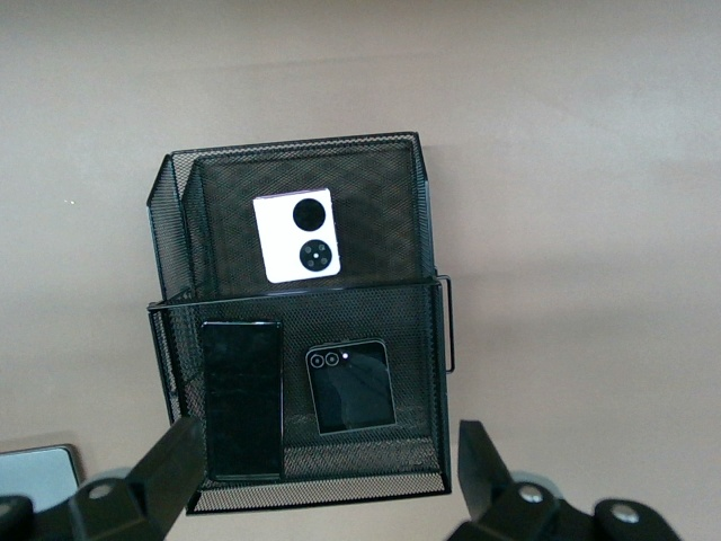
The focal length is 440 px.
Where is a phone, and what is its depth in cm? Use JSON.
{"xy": [241, 349], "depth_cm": 38.7}
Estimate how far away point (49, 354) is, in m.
0.527
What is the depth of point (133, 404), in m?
0.539
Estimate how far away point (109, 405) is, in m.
0.539
